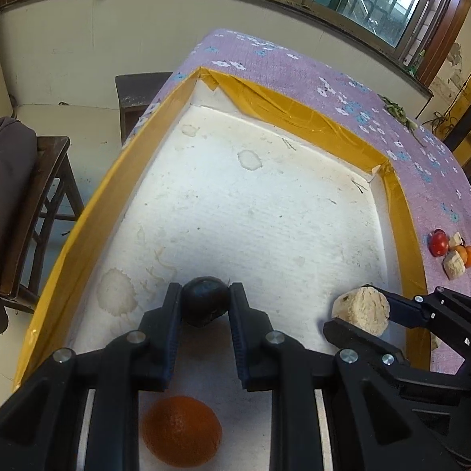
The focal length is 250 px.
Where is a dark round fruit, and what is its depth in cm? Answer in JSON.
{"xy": [204, 294], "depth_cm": 11.2}
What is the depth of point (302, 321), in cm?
13.7
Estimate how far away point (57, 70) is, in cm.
110.1
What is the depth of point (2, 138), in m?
0.428
